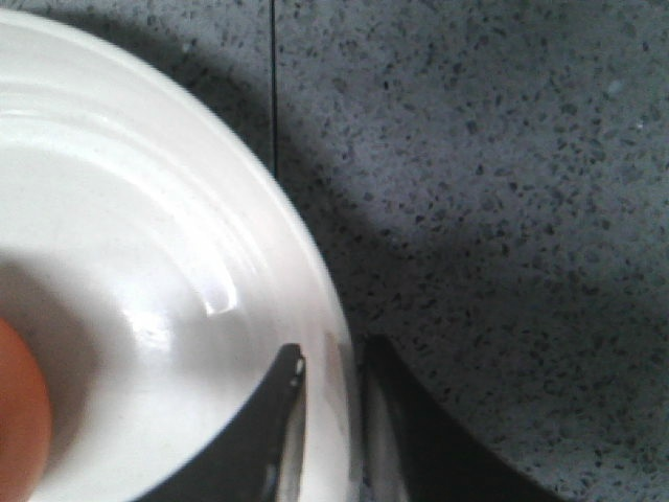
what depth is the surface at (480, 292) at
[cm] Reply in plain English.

In this image, the depth of the surface at (480, 292) is roughly 14.2 cm.

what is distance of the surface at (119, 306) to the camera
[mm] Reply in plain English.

In camera coordinates, the surface at (119, 306) has a depth of 143 mm.

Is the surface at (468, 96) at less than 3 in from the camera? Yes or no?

no

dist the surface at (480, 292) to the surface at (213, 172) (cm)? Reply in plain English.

The estimated distance from the surface at (213, 172) to the surface at (480, 292) is 7.8 cm.

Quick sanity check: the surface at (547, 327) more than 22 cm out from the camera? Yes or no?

no

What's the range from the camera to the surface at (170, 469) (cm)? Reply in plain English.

The surface at (170, 469) appears at a camera distance of 14.6 cm.

